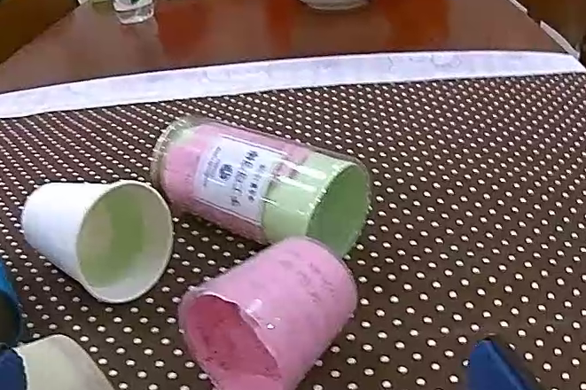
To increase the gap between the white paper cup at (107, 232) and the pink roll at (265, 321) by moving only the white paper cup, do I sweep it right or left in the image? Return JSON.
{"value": "left"}

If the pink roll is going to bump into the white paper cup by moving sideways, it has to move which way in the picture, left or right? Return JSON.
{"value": "left"}

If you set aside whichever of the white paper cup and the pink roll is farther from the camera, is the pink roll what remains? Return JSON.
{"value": "yes"}

